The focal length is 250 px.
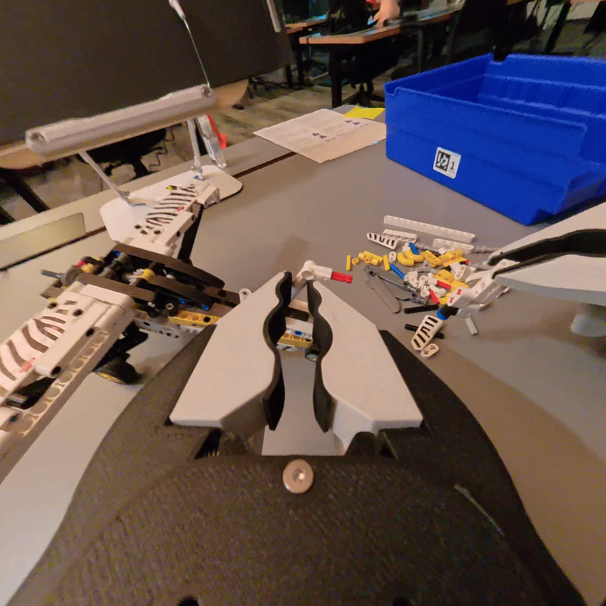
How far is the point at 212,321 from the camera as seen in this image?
16.7 centimetres

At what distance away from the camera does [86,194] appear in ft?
7.398

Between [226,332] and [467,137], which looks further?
[467,137]

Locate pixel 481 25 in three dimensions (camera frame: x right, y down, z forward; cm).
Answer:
(115.3, -179.3, 164.0)

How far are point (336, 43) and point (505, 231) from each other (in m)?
2.440

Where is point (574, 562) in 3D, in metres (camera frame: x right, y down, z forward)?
(0.137, 0.131, 0.128)

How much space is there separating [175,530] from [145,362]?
233mm

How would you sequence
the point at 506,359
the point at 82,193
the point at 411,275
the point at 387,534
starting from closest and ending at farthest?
1. the point at 387,534
2. the point at 506,359
3. the point at 411,275
4. the point at 82,193

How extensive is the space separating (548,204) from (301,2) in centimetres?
572.3

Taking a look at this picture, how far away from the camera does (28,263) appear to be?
375 millimetres

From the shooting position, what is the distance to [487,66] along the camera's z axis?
1.382 ft

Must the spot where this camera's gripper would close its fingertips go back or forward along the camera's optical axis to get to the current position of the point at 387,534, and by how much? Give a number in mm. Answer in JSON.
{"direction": "back", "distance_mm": 110}

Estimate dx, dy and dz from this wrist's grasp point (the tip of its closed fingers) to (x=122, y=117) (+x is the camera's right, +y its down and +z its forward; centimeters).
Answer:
(-20.3, -19.5, 13.5)

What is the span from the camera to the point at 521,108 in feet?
1.310

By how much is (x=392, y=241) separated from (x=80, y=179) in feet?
11.279

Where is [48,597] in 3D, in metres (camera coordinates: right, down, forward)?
(-0.039, 0.045, 0.039)

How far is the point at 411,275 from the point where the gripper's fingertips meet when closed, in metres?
0.152

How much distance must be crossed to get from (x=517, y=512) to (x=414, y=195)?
0.387 m

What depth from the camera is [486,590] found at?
0.124 feet

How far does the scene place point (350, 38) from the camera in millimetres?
1674

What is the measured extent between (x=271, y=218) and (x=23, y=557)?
37.6 centimetres

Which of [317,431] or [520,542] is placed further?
[317,431]

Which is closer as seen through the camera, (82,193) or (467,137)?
(467,137)

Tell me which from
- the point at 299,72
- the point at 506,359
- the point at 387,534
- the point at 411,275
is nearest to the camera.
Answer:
the point at 387,534

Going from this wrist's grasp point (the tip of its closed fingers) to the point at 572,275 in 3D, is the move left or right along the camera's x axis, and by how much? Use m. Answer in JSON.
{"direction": "right", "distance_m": 0.121}

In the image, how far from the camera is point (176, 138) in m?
2.982

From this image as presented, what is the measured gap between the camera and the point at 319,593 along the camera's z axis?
0.123 feet
